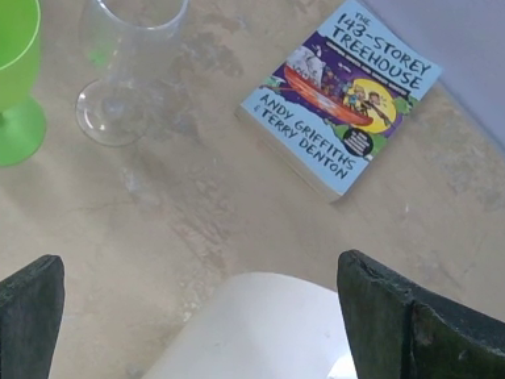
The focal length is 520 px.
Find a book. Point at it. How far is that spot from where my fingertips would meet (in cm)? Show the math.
Where the fingertips would meet: pixel (195, 259), depth ≈ 15.0 cm
Book: pixel (332, 105), depth ≈ 51.6 cm
Ahead = object depth − fingertip depth = 51.6 − 15.0 = 36.6 cm
Right of the fingertips ≈ 13.4 cm
Down from the fingertips ≈ -11.4 cm
Total distance = √(ahead² + right² + down²) = √(36.6² + 13.4² + (-11.4)²) = 40.6 cm
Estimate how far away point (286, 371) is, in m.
0.23
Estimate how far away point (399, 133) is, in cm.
55.3
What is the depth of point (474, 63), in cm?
56.3
